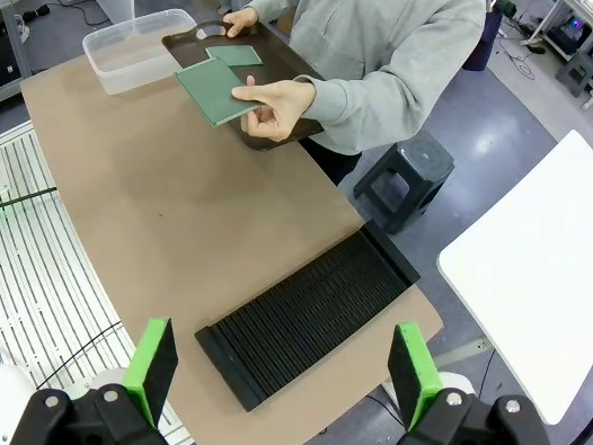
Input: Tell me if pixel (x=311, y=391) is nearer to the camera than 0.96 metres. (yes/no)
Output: yes
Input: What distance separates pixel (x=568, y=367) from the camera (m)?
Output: 0.91
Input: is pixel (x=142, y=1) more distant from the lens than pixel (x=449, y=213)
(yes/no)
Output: yes
